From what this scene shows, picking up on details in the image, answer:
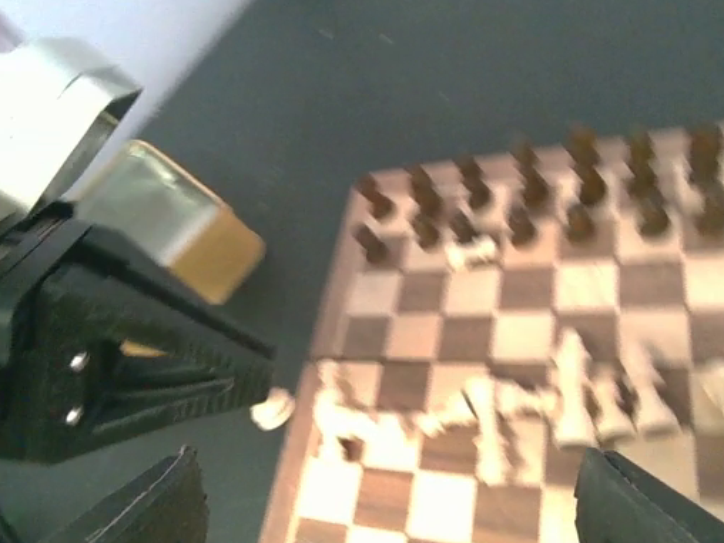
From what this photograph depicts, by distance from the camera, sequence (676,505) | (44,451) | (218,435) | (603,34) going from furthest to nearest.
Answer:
(603,34) → (218,435) → (44,451) → (676,505)

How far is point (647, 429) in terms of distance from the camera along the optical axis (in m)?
0.23

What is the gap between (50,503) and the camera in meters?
0.40

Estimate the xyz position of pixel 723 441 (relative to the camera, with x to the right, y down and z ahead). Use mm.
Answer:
(149, 70, 223)

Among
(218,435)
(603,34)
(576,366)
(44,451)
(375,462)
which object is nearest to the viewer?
(44,451)

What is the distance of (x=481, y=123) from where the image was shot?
1.378ft

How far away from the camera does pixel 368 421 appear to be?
0.28 m

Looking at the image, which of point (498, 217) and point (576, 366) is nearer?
point (576, 366)

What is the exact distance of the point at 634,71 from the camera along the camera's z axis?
0.38 m

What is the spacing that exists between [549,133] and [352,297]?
0.18 metres

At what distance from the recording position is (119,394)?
0.19m

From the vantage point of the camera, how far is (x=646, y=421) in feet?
0.74

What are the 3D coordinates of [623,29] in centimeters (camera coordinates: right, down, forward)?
(19.3, -17.9, 41.0)

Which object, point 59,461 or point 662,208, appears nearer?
point 59,461

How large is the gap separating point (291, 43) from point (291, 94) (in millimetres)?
94

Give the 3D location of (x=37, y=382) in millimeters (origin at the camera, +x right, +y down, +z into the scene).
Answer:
(-96, 33, 165)

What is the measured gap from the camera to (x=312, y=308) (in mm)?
393

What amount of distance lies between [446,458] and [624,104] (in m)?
0.26

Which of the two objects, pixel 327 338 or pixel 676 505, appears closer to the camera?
pixel 676 505

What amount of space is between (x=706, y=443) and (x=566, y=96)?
26.2 cm

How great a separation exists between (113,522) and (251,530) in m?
0.28

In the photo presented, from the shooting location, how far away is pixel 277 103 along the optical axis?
55.9 centimetres

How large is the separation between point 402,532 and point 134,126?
63.2 cm
